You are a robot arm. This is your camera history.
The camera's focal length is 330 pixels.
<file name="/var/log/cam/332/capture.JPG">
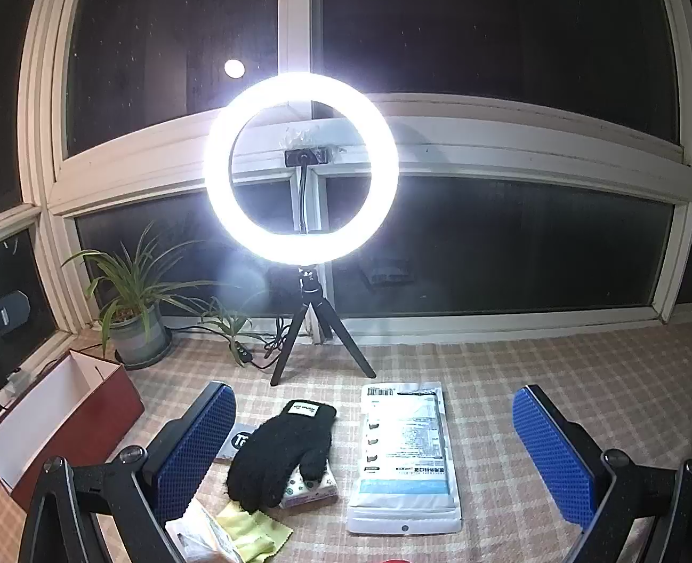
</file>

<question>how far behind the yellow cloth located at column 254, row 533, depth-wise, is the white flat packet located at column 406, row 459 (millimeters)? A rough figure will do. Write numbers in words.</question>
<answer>seventy-eight millimetres</answer>
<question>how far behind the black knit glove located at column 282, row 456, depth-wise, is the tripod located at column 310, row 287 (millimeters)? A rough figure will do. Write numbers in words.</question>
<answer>one hundred thirty-six millimetres</answer>
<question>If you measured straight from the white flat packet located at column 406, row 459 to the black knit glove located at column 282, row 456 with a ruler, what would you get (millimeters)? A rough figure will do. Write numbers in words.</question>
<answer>one hundred fifty-three millimetres</answer>
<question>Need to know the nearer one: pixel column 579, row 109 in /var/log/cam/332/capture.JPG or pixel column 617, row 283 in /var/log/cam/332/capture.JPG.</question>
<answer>pixel column 579, row 109 in /var/log/cam/332/capture.JPG</answer>
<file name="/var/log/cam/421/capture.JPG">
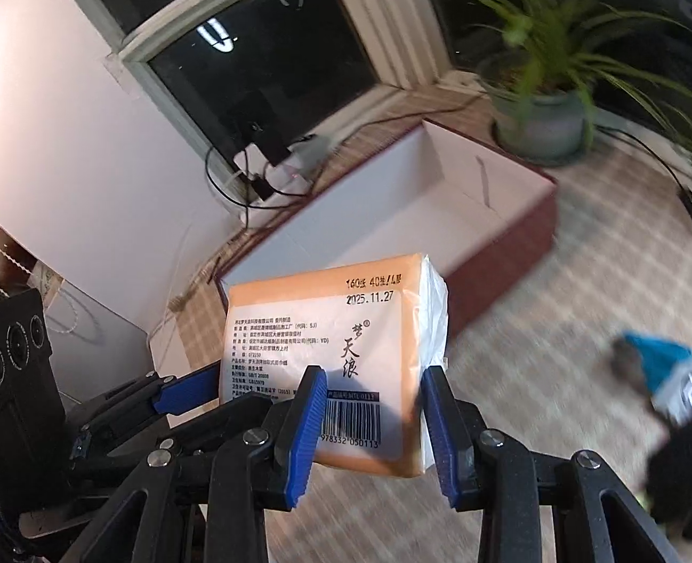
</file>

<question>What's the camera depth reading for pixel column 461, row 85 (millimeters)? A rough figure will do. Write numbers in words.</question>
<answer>five hundred twenty-five millimetres</answer>
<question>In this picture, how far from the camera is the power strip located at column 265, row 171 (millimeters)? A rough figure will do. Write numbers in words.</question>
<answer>five hundred ten millimetres</answer>
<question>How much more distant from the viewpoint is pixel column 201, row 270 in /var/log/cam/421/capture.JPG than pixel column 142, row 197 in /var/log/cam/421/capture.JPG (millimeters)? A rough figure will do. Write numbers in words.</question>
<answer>one hundred sixteen millimetres</answer>
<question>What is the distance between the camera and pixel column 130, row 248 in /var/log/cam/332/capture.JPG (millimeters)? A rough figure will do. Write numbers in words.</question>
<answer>six hundred thirty-two millimetres</answer>
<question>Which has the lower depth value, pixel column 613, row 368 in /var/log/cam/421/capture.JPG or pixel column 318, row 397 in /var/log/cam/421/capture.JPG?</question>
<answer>pixel column 318, row 397 in /var/log/cam/421/capture.JPG</answer>
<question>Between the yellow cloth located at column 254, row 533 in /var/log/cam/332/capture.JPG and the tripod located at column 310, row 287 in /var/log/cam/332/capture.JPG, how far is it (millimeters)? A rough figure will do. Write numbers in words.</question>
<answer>three hundred forty-nine millimetres</answer>
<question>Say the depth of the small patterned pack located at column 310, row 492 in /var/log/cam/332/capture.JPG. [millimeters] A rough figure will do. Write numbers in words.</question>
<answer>three hundred twenty millimetres</answer>
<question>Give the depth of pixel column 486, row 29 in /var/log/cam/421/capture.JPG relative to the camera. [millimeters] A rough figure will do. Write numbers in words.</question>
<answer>four hundred millimetres</answer>
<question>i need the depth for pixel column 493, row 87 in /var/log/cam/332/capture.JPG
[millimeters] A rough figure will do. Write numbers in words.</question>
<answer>four hundred eighty-two millimetres</answer>
